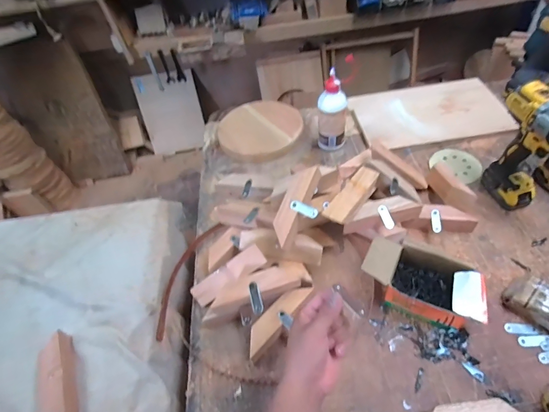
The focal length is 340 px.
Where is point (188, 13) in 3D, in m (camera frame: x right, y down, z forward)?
(-0.416, -0.939, 1.671)

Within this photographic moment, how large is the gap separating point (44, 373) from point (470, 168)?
0.937 m

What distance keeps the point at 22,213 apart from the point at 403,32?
87.62 inches

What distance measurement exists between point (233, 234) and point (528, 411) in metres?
0.579

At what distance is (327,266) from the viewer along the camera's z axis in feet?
2.264

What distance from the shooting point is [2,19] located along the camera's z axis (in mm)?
1580

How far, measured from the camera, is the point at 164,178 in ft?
6.993

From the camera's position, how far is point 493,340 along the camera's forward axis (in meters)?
0.547

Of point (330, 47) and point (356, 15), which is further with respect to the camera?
point (330, 47)

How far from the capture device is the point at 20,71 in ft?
5.523

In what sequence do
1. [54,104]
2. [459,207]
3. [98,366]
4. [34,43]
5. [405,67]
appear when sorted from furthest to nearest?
[405,67]
[54,104]
[34,43]
[459,207]
[98,366]

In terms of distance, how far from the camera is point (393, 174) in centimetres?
70.5

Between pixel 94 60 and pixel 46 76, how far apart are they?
23.8 cm

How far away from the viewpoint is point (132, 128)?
2097 millimetres

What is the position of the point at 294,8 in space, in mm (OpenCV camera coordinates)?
(102, -981, 1662)

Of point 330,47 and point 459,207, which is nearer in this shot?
point 459,207

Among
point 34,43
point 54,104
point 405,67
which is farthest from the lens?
point 405,67

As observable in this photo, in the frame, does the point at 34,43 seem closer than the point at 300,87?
Yes

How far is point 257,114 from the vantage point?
0.974m

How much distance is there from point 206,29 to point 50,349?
5.075 ft

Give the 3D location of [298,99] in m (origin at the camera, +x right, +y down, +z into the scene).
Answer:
(0.152, -0.644, 2.023)

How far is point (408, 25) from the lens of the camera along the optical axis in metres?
1.856

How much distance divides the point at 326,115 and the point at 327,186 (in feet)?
0.699
